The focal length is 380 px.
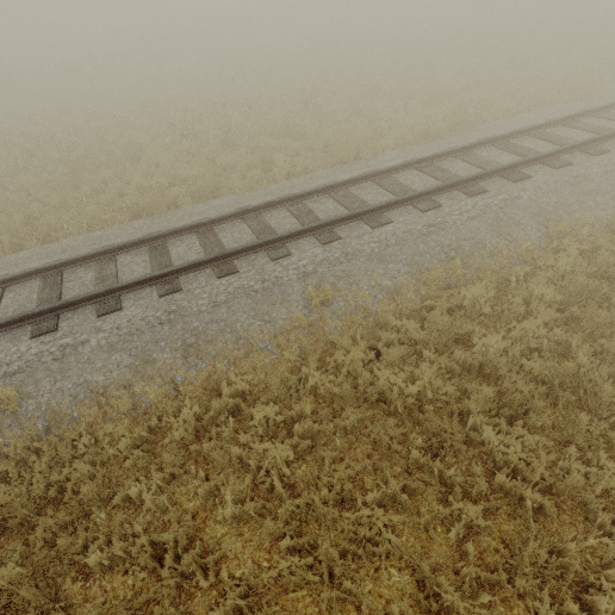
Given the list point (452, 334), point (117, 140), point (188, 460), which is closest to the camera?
point (188, 460)

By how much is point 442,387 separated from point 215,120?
14838 millimetres

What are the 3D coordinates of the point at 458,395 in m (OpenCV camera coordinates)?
(2.09, 1.23, 5.35)

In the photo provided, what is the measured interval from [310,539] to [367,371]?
8.15 ft

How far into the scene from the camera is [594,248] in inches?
298

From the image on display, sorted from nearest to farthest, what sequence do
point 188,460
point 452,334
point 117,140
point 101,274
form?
point 188,460
point 452,334
point 101,274
point 117,140

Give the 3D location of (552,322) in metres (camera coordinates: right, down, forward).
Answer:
(3.80, 0.25, 6.11)

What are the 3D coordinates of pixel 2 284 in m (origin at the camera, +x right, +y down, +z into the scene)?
(-6.05, -0.45, 7.35)

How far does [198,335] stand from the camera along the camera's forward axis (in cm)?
615

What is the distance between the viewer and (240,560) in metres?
4.10

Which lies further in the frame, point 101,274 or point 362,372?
point 101,274

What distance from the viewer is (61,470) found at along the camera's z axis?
489 cm

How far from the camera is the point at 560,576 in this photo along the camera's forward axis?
150 inches

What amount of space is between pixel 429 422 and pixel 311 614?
97.8 inches

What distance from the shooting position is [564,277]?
7.18m

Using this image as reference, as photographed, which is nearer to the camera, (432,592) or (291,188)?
(432,592)

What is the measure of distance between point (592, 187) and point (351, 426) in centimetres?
796

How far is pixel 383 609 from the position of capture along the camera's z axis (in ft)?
12.1

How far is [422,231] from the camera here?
25.9 ft

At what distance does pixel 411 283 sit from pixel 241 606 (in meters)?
5.37

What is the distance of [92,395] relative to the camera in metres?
5.46

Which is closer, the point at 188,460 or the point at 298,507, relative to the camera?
the point at 298,507
